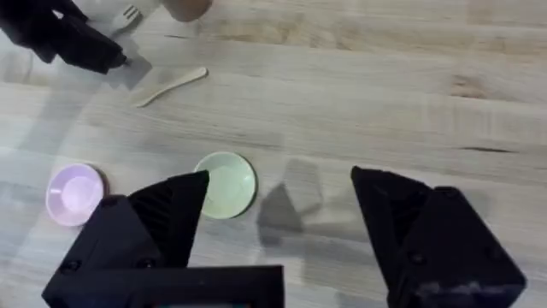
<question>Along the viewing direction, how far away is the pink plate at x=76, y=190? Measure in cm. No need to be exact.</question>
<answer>40</answer>
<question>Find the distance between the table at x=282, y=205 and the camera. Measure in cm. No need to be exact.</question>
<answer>37</answer>
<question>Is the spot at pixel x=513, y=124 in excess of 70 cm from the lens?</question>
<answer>no</answer>
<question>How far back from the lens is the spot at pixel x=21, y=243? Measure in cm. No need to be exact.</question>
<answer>40</answer>
